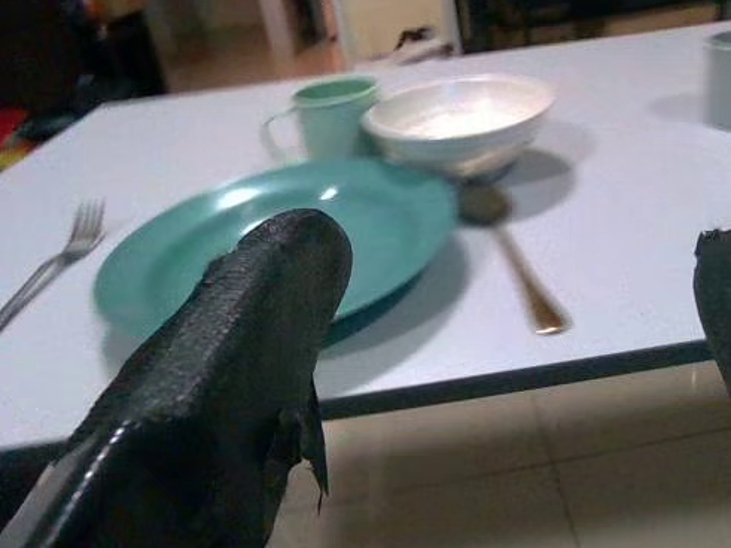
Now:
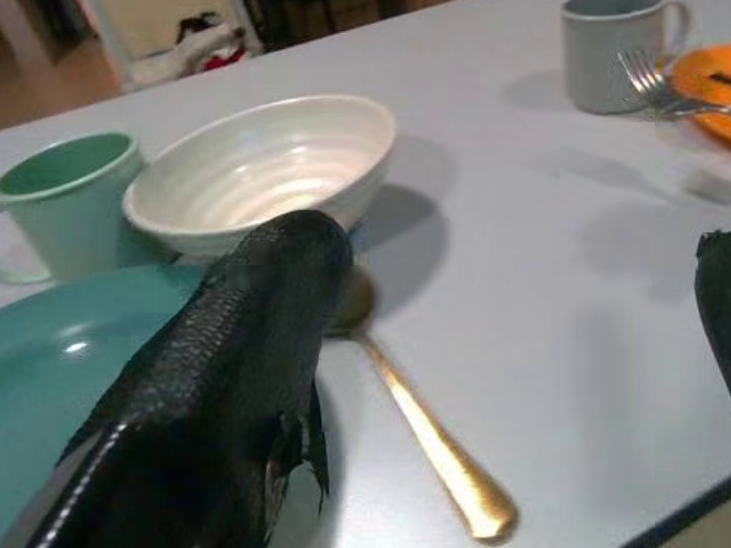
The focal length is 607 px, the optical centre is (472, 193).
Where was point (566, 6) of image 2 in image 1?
[712, 38]
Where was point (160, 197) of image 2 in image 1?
[383, 121]
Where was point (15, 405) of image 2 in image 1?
hidden
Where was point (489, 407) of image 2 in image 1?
[571, 281]
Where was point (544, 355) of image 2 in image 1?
[620, 261]
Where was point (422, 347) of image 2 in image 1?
[536, 243]
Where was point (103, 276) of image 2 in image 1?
[341, 161]
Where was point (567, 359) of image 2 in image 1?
[637, 267]
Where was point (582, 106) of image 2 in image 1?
[717, 121]
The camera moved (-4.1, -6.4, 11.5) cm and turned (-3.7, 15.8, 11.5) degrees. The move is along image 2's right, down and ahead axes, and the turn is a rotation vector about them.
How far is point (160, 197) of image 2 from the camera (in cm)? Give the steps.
In image 1: (383, 121)
Lens distortion: small
With the camera's turn undone = (383, 121) rotated by (3.7, -15.8, -11.5) degrees = (181, 112)
Shift in y = 112 - 197 = -85 px
Pixels from centre = 112 - 193 = -81 px
Depth = (focal length * move down - pixels from centre * move ahead) / shift = (607 * (-6.4) - (-81) * 11.5) / (-85) = (-3884.8 - (-931.5)) / (-85) = -2953.3 / (-85) = 34.7 cm
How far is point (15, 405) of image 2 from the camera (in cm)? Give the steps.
In image 1: hidden, so can't triangulate
Depth ≈ 27.5 cm
